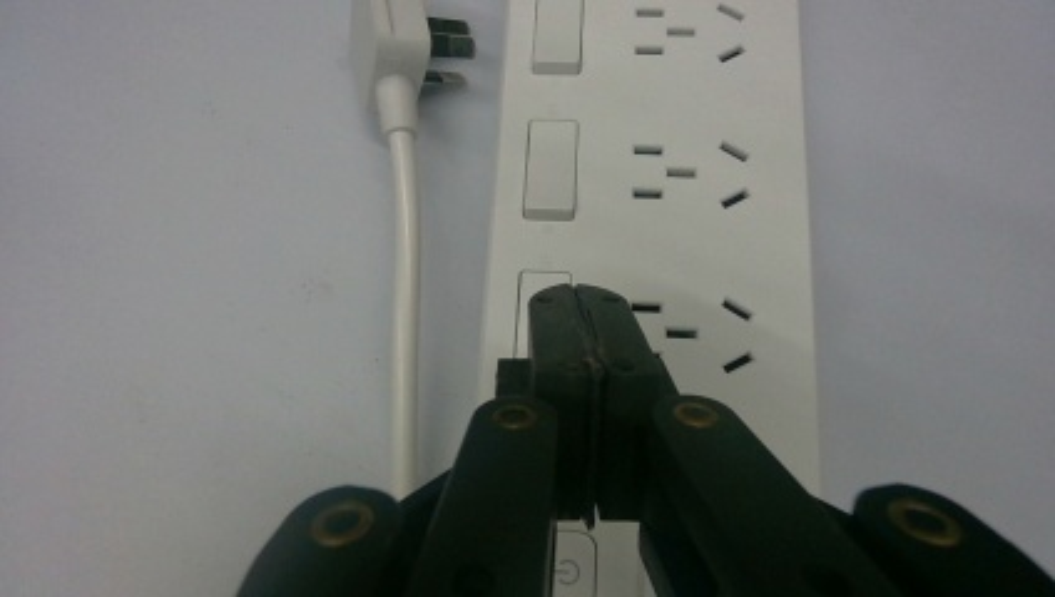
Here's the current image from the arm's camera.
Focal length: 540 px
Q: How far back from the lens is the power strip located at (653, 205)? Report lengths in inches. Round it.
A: 6
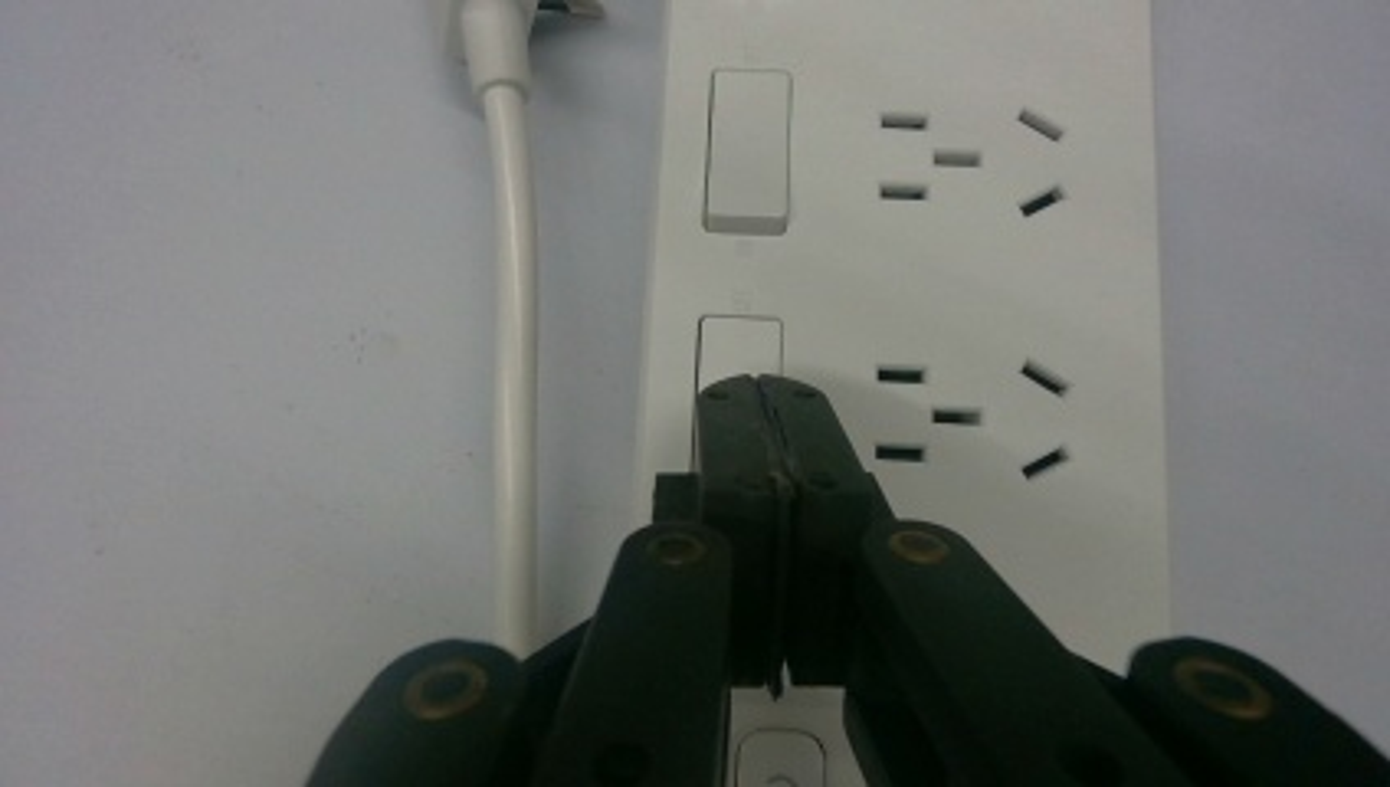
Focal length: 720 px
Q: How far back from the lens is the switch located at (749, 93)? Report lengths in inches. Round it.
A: 5
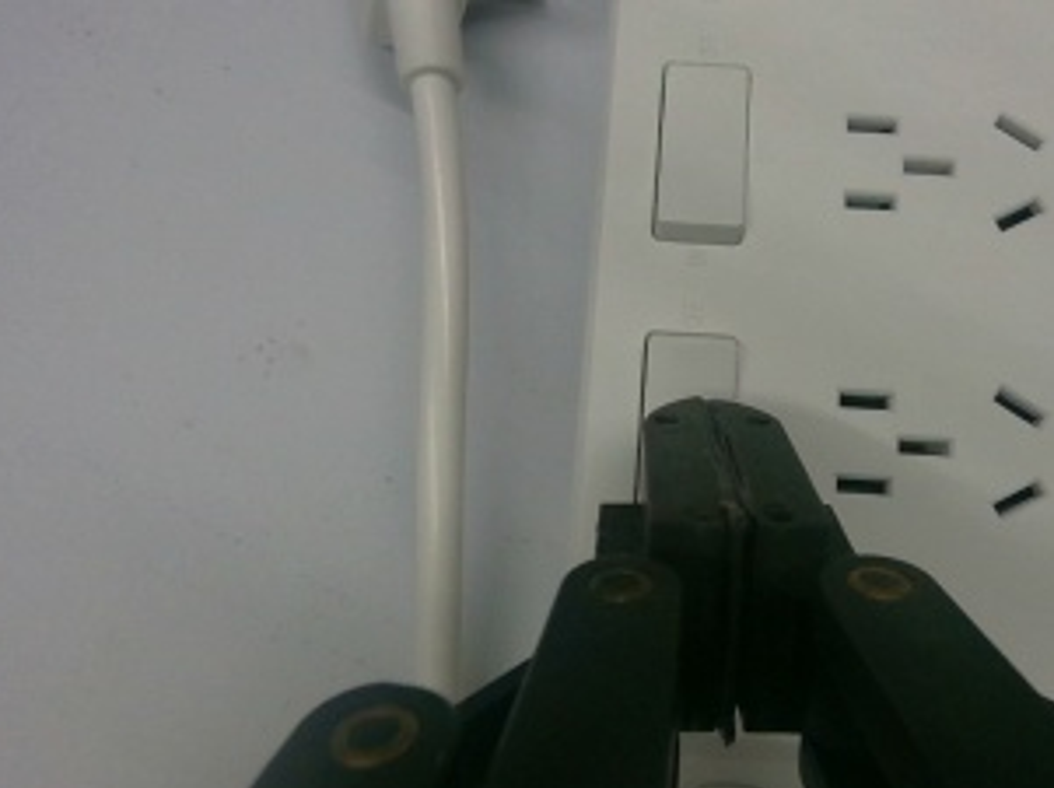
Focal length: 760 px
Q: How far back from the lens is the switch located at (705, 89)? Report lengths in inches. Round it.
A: 5
